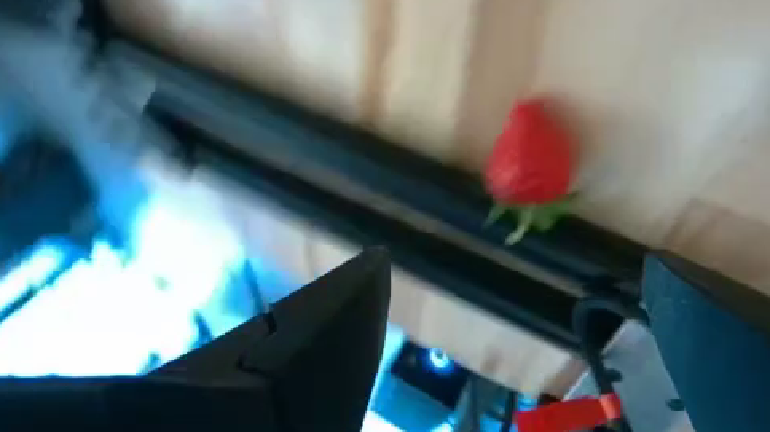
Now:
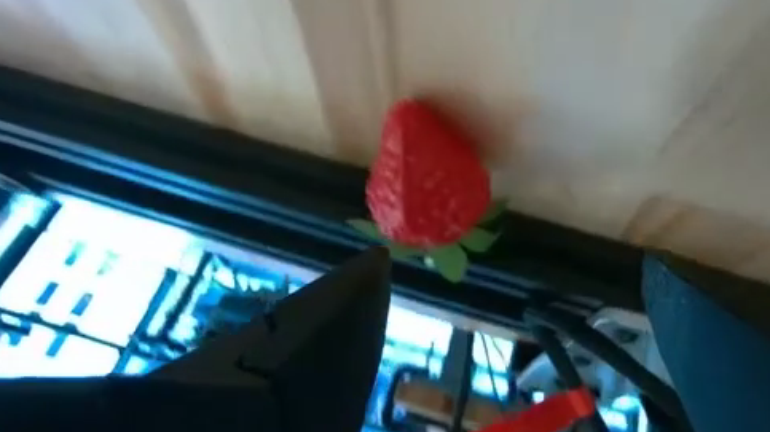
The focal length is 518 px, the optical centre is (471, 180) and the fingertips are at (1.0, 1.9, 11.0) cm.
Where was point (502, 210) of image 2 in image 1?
[569, 204]
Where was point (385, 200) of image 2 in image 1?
[501, 162]
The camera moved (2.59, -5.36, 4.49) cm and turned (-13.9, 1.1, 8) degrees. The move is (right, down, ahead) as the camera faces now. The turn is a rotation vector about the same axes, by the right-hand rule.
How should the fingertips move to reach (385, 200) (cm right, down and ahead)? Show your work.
Match in image 1: (501, 162)
Lens distortion: small
With the camera's turn undone = (501, 162) rotated by (13.9, -1.1, -8) degrees = (480, 29)
Shift in y = 29 - 200 = -171 px
Pixels from centre = 29 - 180 = -151 px
Depth = (focal length * move down - pixels from centre * move ahead) / shift = (518 * (-5.36) - (-151) * 4.49) / (-171) = (-2776.48 - (-677.99)) / (-171) = -2098.49 / (-171) = 12.3 cm
Right of the camera = (x - centre x) * depth / focal length = (385 - 471) * 12.3 / 518 = -2.0 cm
Down from the camera = (y - centre y) * depth / focal length = (200 - 180) * 12.3 / 518 = 0.5 cm
From the fingertips = (right, down, depth) - fingertips = (-2.0, 0.5, 12.3) - (1.0, 1.9, 11.0) = (-3.0, -1.4, 1.3) cm
Between the fingers? no
